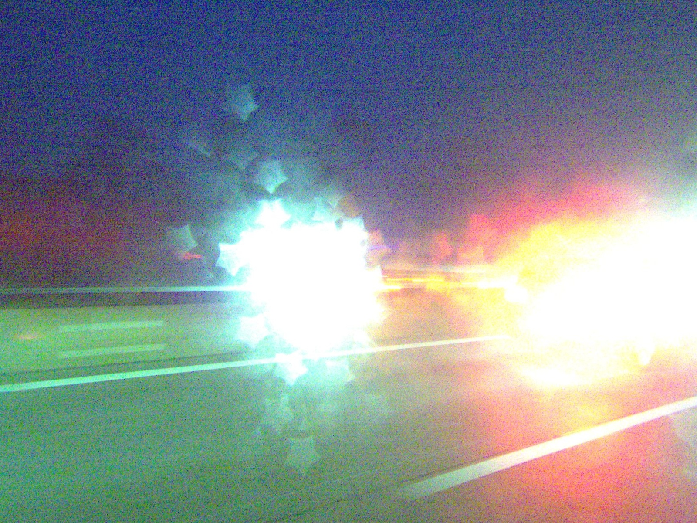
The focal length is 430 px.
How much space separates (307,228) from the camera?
23.4 meters

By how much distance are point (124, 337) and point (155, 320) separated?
50cm

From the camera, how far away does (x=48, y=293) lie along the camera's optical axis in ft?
26.3

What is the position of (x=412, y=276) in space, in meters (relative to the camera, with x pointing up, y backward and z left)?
(-0.86, -26.39, -3.87)

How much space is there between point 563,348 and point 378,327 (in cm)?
374

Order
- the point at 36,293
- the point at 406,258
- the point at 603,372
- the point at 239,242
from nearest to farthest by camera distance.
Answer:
1. the point at 603,372
2. the point at 36,293
3. the point at 406,258
4. the point at 239,242

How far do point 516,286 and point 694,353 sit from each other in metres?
4.86

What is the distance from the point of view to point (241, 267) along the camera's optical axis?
183 feet

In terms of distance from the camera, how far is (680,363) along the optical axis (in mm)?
7017

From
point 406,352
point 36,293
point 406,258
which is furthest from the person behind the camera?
point 406,258

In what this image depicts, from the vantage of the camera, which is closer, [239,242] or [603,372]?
[603,372]

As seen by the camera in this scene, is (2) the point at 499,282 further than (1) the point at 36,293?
No

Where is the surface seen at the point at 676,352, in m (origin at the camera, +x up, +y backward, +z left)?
(-1.42, -7.26, -5.31)

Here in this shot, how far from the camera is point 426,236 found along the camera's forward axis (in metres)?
27.7

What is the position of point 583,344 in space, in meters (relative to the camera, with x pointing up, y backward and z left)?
(-1.04, -5.76, -3.05)

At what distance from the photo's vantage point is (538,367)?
17.4ft

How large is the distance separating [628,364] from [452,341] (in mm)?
2818

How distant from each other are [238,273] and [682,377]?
2092 inches

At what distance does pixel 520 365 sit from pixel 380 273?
63.7 ft

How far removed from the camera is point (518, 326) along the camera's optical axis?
208 inches

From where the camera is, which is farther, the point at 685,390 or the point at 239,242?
the point at 239,242

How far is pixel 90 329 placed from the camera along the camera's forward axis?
6003mm

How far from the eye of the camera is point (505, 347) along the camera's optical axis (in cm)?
524
